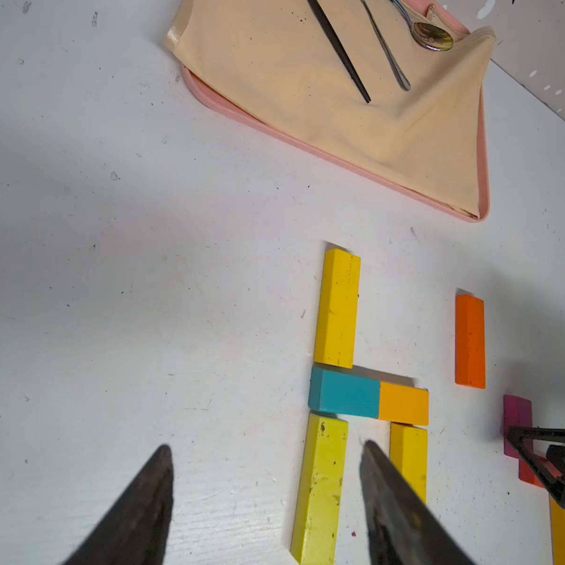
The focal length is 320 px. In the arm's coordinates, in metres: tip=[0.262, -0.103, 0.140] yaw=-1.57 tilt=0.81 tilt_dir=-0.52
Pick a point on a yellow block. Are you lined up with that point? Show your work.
Yellow block: pixel (314, 534)
Going straight down, the gripper lands at: (172, 399)
Gap right in the image ≈ 0.099 m
Gap up in the image ≈ -0.088 m
Image right, in the arm's axes = (cos(yaw), sin(yaw)) = (cos(-1.57), sin(-1.57)) = (0.001, -1.000)
Image up, in the arm's axes = (-sin(yaw), cos(yaw)) = (1.000, 0.001)
Move = gap right · image right + gap up · image up = 0.099 · (0.001, -1.000) + (-0.088) · (1.000, 0.001) = (-0.088, -0.099) m
Goal = tip + move = (0.262, -0.103) + (-0.088, -0.099) = (0.174, -0.202) m
Length of the move = √((-0.088)² + (-0.099)²) = 0.132 m
Lined up (within 0.02 m)? 0.132 ≥ 0.02, so no
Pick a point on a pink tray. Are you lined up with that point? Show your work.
Pink tray: pixel (211, 99)
Going straight down, the gripper lands at: (172, 399)
Gap right in the image ≈ 0.013 m
Gap up in the image ≈ 0.205 m
Image right, in the arm's axes = (cos(yaw), sin(yaw)) = (cos(-1.57), sin(-1.57)) = (0.001, -1.000)
Image up, in the arm's axes = (-sin(yaw), cos(yaw)) = (1.000, 0.001)
Move = gap right · image right + gap up · image up = 0.013 · (0.001, -1.000) + 0.205 · (1.000, 0.001) = (0.205, -0.013) m
Goal = tip + move = (0.262, -0.103) + (0.205, -0.013) = (0.467, -0.116) m
Length of the move = √(0.205² + (-0.013)²) = 0.205 m
Lined up (within 0.02 m)? 0.205 ≥ 0.02, so no
